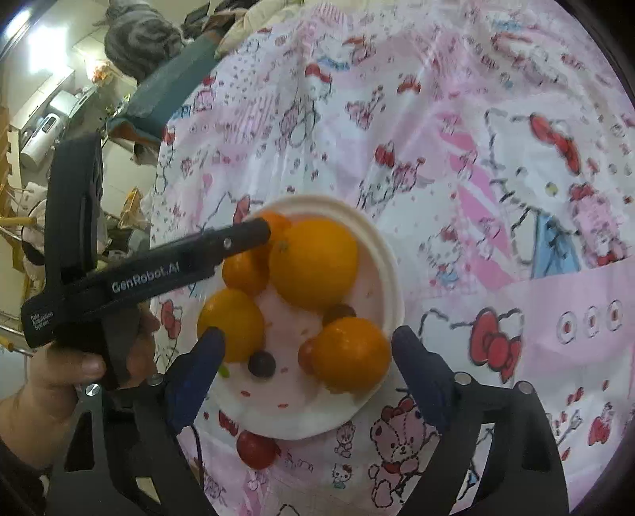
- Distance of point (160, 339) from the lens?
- around 0.261 metres
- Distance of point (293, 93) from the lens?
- around 0.282 metres
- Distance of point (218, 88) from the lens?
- around 0.353 metres
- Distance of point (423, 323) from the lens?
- around 0.131 metres
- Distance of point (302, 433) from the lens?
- around 0.133 metres
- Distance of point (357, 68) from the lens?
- around 0.244 metres
